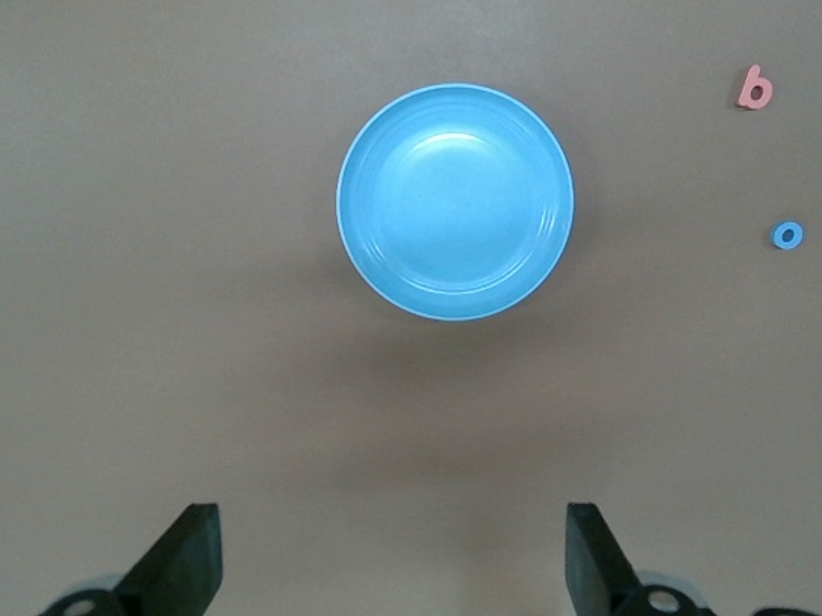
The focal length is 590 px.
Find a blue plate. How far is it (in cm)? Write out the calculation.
Pixel: (454, 203)
Edge pixels: (455, 84), (455, 320)
Apparent size = 320 - 84 = 236 px
True size ~ 19.7 cm
Distance from the camera = focal length * true size / apparent size = 590 * 19.7 / 236 = 49.2 cm
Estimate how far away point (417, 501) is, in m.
0.595
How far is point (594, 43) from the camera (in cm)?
47.4
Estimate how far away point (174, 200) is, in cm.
51.3
